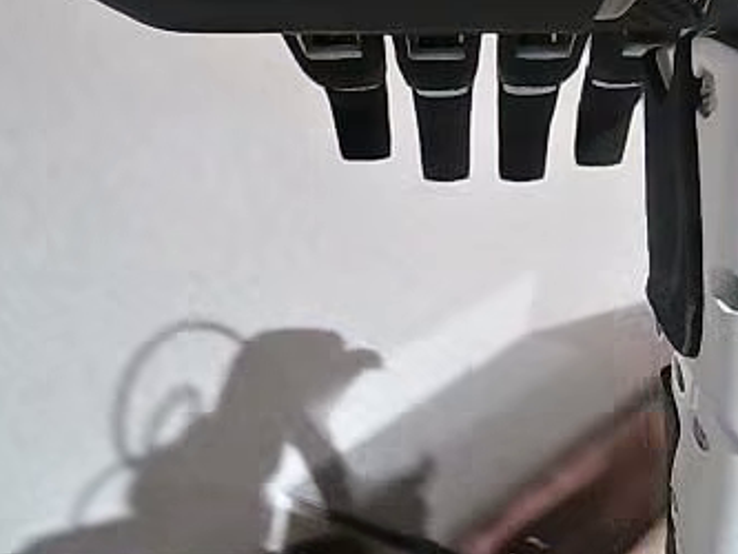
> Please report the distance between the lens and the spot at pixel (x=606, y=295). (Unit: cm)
64.9
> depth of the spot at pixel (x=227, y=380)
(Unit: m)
0.588
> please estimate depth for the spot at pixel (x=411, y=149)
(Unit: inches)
26.7
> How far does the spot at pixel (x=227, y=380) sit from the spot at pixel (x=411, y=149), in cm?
26.2
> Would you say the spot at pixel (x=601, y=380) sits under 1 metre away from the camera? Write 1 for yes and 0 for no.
1
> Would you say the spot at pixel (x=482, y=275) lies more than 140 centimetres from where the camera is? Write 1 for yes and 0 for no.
0
